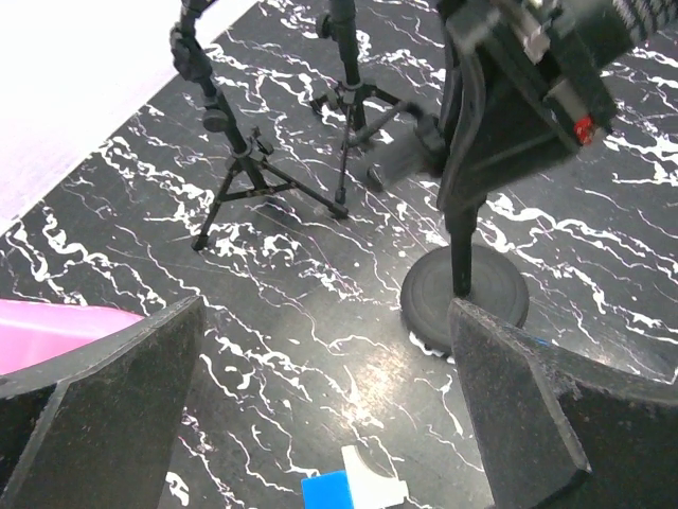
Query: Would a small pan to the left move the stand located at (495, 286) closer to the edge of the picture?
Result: yes
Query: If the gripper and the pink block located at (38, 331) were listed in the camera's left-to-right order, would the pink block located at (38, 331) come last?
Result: no
